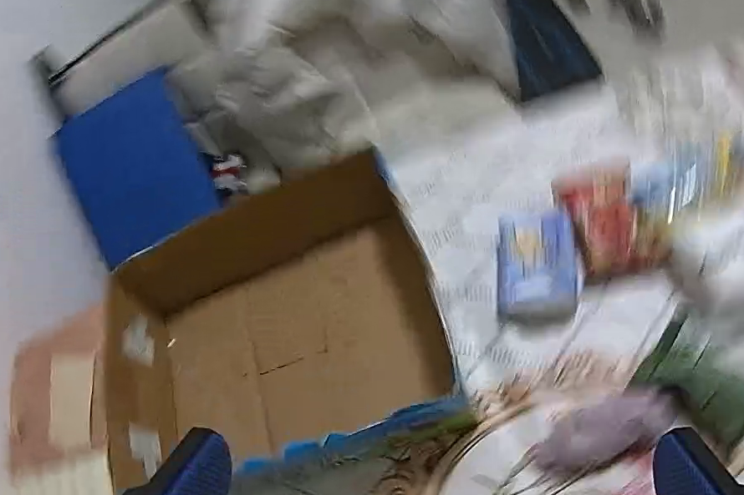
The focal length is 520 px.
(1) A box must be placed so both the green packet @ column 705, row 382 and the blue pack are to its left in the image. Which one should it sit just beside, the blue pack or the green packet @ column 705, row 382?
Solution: the green packet
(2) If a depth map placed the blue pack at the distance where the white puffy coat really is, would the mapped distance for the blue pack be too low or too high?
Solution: too high
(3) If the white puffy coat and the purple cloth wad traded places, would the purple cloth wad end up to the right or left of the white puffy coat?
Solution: left
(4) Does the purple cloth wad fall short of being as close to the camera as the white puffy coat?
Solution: no
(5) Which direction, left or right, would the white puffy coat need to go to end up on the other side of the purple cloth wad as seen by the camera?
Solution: right
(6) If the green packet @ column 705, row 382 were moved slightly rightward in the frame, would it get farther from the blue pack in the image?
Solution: yes
